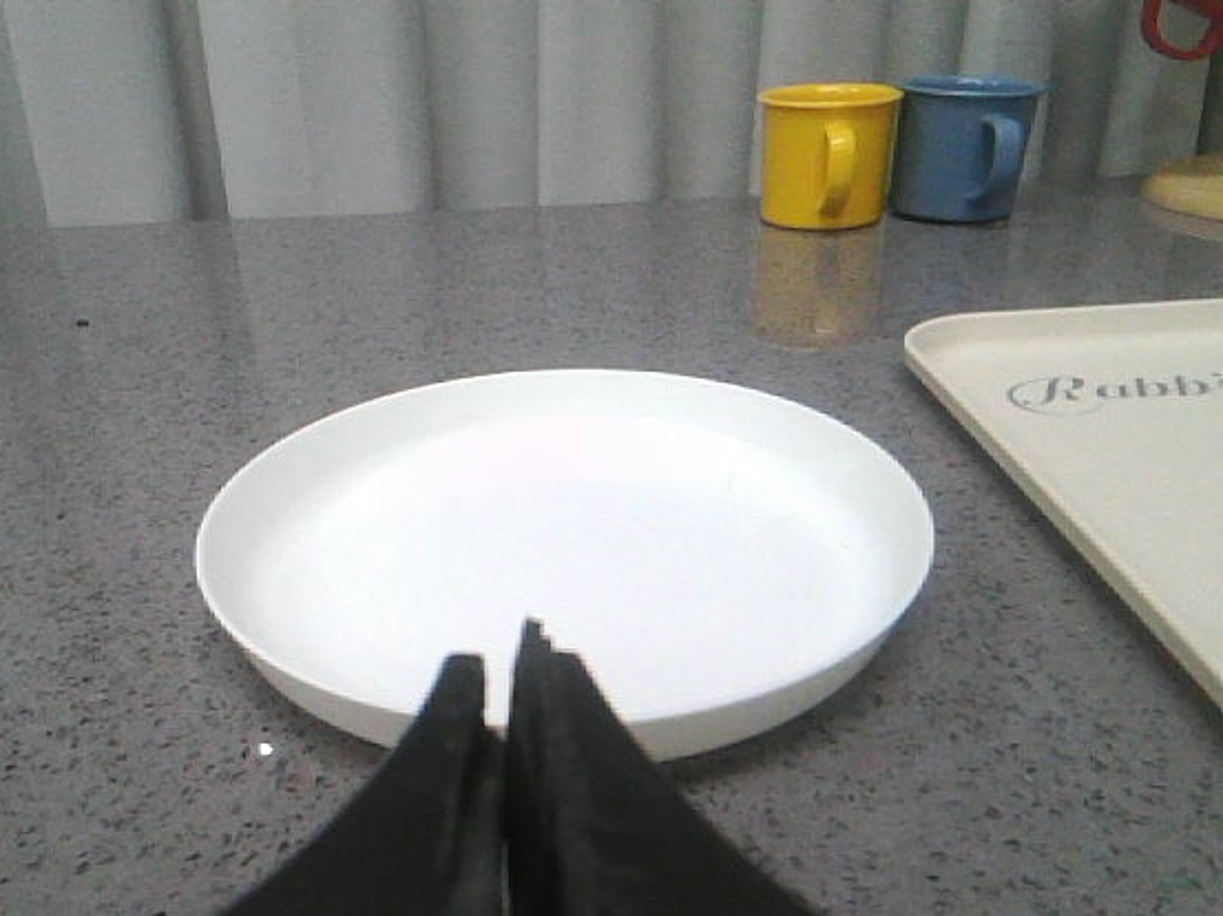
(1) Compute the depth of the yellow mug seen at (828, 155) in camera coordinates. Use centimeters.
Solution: 56.8 cm
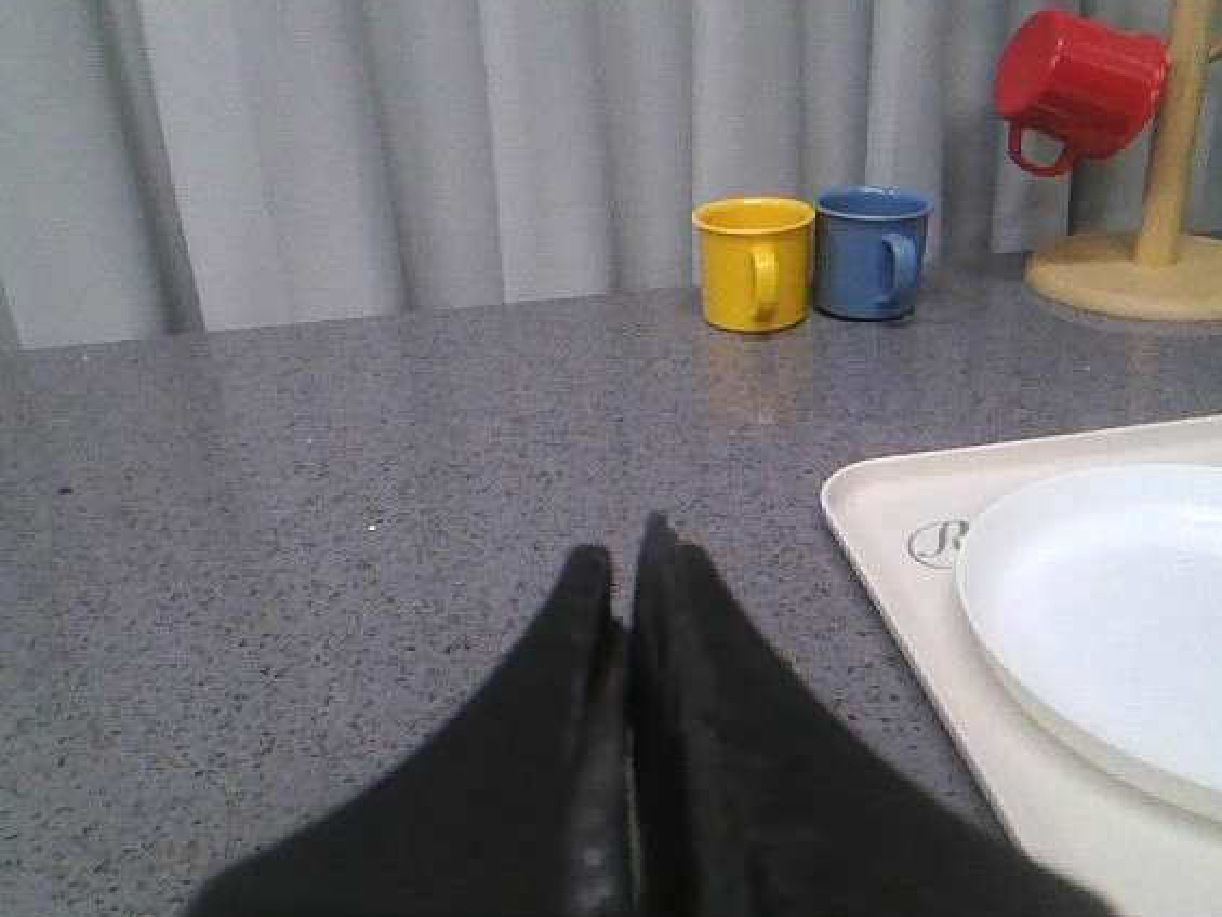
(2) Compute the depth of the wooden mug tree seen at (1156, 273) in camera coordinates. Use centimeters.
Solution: 68.4 cm
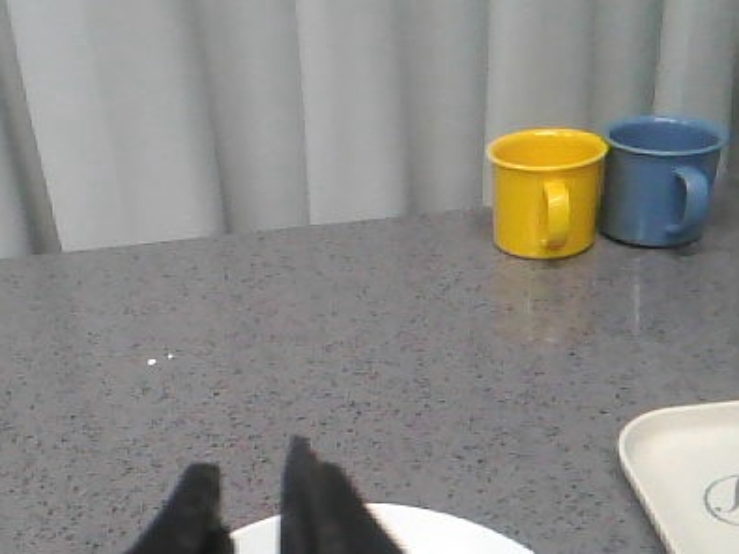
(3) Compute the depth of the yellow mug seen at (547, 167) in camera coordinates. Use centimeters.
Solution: 58.3 cm
